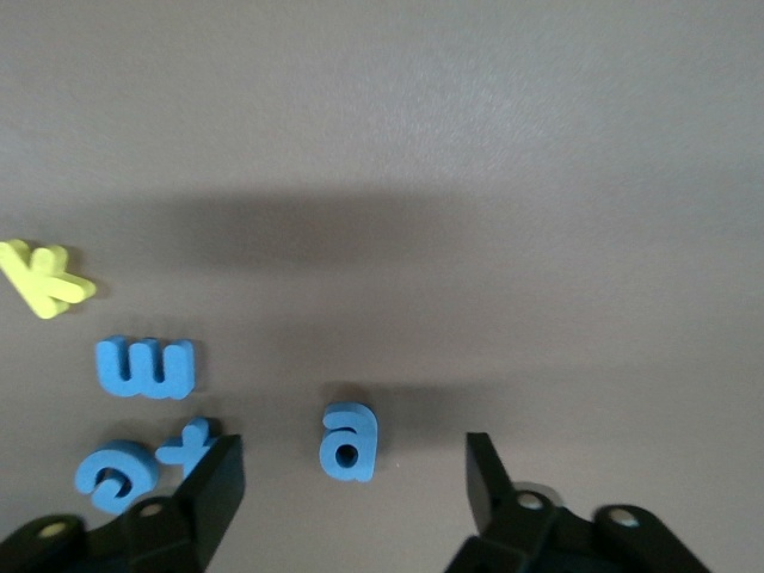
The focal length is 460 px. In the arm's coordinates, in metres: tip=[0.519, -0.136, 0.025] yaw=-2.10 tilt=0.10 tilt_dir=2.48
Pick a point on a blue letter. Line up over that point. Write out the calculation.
Blue letter: pixel (349, 447)
Going straight down, the gripper lands at: (358, 420)
Error right in the picture ~ -0.005 m
Error up in the picture ~ -0.017 m
Picture right, in the arm's axes = (cos(yaw), sin(yaw)) = (cos(-2.10), sin(-2.10)) = (-0.505, -0.863)
Picture up, in the arm's axes = (-sin(yaw), cos(yaw)) = (0.863, -0.505)
Move = error right * picture right + error up * picture up = -0.005 * (-0.505, -0.863) + (-0.017) * (0.863, -0.505) = (-0.012, 0.013) m
New position = tip + move = (0.519, -0.136) + (-0.012, 0.013) = (0.507, -0.123) m
Length of the move = sqrt((-0.012)**2 + 0.013**2) = 0.018 m
Lined up before moving (within 0.02 m)? 0.018 < 0.02, so yes
